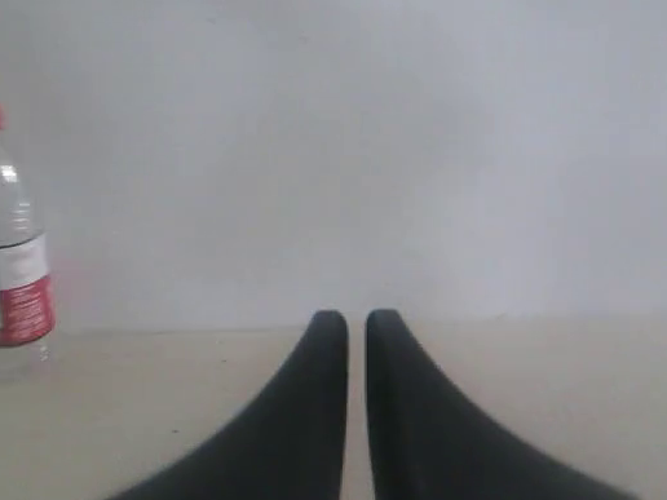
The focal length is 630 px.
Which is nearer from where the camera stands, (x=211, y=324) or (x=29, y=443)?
(x=29, y=443)

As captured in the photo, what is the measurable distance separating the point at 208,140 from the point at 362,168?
0.471 feet

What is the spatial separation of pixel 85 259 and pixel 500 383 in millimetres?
408

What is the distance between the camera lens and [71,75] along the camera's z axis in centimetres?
51.4

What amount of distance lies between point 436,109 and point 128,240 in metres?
0.308

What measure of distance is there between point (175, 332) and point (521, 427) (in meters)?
0.336

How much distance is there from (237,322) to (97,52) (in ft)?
0.951

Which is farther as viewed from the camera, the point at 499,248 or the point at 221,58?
the point at 499,248

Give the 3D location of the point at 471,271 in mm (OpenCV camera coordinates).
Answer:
(147, 23, 677)

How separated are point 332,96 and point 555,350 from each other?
36.7cm

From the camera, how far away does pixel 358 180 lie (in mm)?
602

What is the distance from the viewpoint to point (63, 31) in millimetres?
497

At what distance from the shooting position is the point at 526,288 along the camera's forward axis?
0.701 metres

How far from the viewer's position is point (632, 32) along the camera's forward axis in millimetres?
574

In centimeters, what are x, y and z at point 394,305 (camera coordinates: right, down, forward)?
(6.6, 5.9, 68.3)

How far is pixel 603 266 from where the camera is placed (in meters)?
0.703

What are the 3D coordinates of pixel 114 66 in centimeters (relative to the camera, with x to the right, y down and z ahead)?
(-17.7, -14.9, 51.6)

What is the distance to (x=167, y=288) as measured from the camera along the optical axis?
626mm

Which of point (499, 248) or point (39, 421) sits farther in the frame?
point (499, 248)

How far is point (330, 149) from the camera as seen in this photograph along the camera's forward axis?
58.2 cm

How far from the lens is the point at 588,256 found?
69.3cm
